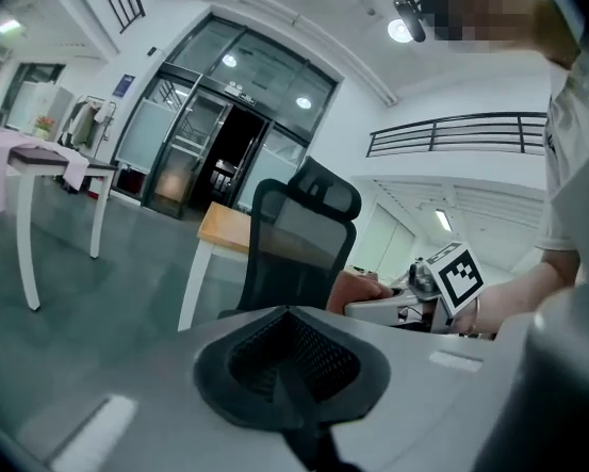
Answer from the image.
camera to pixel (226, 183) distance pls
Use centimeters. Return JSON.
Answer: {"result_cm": 282.6}
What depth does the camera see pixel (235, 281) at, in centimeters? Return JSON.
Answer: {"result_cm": 165.8}
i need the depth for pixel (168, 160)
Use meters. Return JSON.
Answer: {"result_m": 2.232}
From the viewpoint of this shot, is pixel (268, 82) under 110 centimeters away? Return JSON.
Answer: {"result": false}
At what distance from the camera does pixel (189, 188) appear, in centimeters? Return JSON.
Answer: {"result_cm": 252.4}
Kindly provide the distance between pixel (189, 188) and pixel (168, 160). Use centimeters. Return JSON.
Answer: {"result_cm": 63.3}
